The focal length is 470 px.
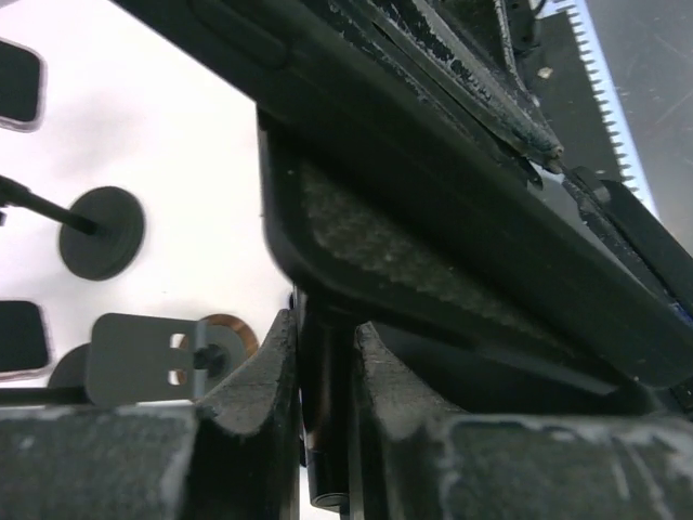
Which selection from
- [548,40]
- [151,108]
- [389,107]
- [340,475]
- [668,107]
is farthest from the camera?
[151,108]

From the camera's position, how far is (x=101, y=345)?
0.339 metres

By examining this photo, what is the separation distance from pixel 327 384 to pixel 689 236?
39.7 cm

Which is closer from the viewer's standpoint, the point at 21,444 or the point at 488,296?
the point at 21,444

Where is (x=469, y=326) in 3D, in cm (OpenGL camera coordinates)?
(1.9, -1.1, -7.4)

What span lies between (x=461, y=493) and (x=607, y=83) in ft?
1.607

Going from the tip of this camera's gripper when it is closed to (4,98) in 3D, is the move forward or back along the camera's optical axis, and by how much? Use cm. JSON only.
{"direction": "forward", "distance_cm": 17.1}

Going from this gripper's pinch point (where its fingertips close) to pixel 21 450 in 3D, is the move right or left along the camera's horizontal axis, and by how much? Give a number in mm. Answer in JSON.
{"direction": "left", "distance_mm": 17}

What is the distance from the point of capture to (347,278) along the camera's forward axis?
0.067 metres

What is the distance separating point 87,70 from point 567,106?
1.936 ft

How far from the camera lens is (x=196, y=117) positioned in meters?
0.544

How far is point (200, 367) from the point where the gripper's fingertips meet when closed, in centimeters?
29.4

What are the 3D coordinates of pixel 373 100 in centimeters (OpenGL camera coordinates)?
(0.3, 2.1, -6.0)

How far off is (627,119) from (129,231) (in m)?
0.509

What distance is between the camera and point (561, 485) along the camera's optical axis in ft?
0.104

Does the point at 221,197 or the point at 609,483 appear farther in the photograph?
the point at 221,197

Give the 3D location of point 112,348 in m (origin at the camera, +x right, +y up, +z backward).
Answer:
(-0.176, -0.066, -0.345)

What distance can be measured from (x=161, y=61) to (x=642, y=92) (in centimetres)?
53.1

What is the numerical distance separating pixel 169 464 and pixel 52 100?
0.738 m

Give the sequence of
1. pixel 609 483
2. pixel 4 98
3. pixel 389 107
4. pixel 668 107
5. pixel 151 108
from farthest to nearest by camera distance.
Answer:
pixel 151 108 > pixel 668 107 > pixel 4 98 > pixel 389 107 > pixel 609 483

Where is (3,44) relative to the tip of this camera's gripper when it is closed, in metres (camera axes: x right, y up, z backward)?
(-0.247, 0.178, -0.186)

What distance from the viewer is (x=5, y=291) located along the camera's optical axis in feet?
1.832

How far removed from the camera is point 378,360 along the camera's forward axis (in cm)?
10.1

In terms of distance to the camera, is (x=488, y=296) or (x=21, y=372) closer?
(x=488, y=296)

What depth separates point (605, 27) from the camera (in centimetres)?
44.3

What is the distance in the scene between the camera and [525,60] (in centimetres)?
45.2

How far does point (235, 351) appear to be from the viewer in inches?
17.76
